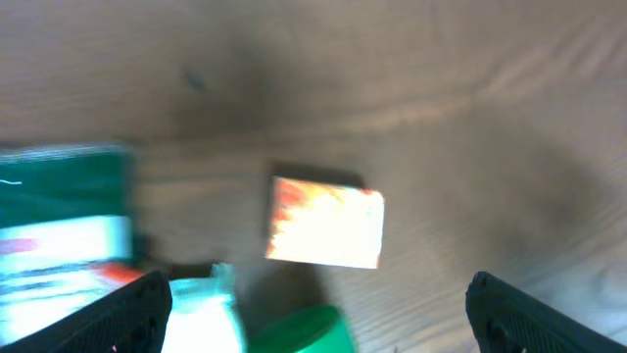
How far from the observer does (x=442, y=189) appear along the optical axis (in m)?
0.27

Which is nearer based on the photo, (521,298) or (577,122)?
(521,298)

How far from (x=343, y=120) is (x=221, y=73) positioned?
0.10 metres

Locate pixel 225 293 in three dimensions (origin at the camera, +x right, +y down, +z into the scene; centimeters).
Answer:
(-5.5, 7.2, 19.5)

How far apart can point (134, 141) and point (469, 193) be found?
26.8 cm

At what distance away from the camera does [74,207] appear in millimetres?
182

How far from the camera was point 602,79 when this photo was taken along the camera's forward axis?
33.4 centimetres

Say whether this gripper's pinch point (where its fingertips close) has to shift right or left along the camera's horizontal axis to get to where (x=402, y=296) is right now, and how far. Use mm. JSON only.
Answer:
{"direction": "right", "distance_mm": 69}

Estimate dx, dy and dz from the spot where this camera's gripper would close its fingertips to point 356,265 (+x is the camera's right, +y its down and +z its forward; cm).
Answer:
(2.9, 2.8, 12.6)

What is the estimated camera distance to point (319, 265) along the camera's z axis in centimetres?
23.6

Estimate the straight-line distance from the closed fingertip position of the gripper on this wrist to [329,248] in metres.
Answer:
0.12

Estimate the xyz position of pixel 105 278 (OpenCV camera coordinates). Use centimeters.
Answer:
(-11.7, 5.7, 17.6)

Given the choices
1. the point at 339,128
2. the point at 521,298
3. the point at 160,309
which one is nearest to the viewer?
the point at 521,298

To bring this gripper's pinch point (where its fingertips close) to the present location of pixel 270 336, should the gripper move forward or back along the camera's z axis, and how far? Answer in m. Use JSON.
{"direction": "forward", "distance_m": 0.105}

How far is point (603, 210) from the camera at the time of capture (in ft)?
1.01

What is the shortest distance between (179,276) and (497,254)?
25.5 centimetres

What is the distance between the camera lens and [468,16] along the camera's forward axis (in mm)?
306

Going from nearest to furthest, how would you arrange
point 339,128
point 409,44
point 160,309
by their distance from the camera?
point 160,309
point 339,128
point 409,44

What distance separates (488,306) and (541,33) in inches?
13.94

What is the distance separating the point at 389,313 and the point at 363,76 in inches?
7.52

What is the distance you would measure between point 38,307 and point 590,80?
19.55 inches

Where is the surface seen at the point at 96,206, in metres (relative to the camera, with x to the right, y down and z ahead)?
(-0.128, 0.017, 0.184)

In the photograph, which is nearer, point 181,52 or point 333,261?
point 333,261

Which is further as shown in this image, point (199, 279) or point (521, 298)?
point (199, 279)

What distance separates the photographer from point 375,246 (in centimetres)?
22.4

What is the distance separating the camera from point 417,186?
264 mm

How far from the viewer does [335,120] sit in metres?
0.26
